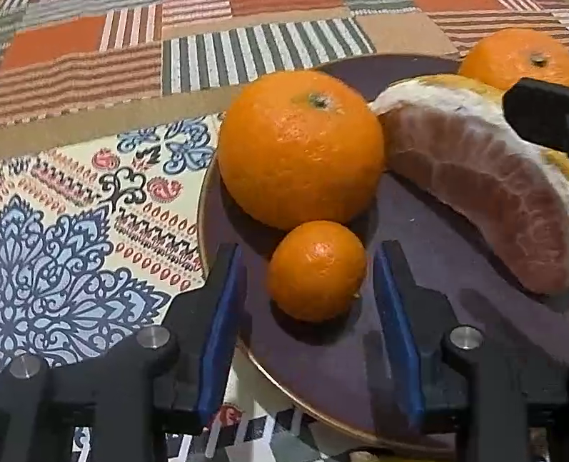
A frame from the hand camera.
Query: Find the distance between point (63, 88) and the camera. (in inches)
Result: ~20.3 inches
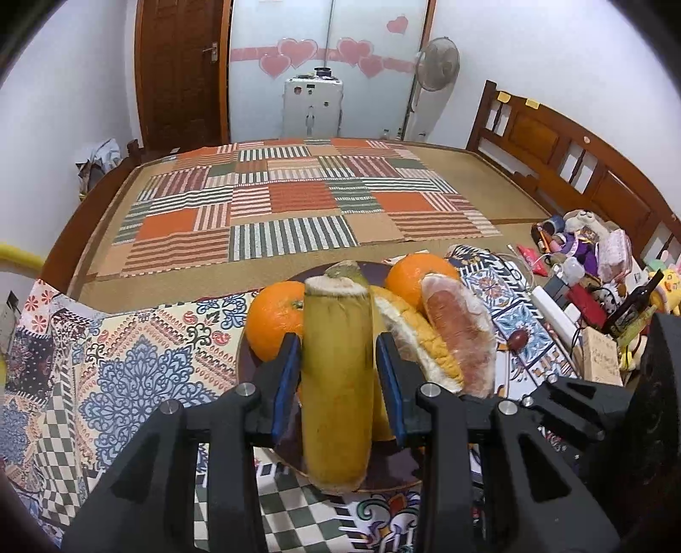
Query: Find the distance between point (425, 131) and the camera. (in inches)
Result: ~71.4 inches
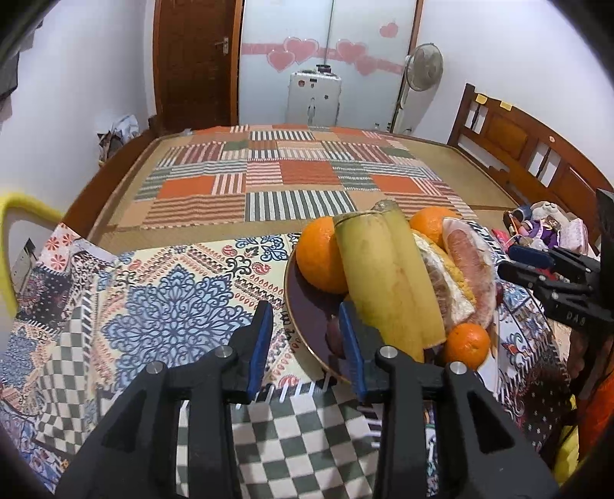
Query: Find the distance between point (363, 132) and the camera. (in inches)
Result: ~45.8 inches
